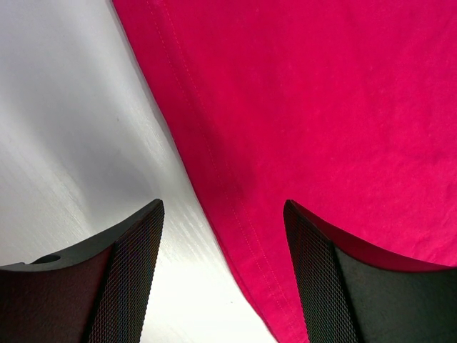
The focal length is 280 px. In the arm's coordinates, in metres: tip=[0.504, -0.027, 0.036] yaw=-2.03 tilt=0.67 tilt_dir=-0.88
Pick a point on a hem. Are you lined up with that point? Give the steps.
Hem: pixel (203, 171)
Going straight down, the gripper lands at: (213, 195)
Gap right in the picture ≈ -0.005 m
Gap up in the picture ≈ 0.015 m
Picture right, in the arm's axes = (cos(yaw), sin(yaw)) = (cos(-2.03), sin(-2.03)) = (-0.443, -0.896)
Picture up, in the arm's axes = (-sin(yaw), cos(yaw)) = (0.896, -0.443)
Move = gap right * picture right + gap up * picture up = -0.005 * (-0.443, -0.896) + 0.015 * (0.896, -0.443) = (0.016, -0.002) m
Goal = tip + move = (0.504, -0.027) + (0.016, -0.002) = (0.520, -0.029) m
Length of the move = sqrt(0.016^2 + (-0.002)^2) = 0.016 m
Lined up (within 0.02 m)? 0.016 < 0.02, so yes
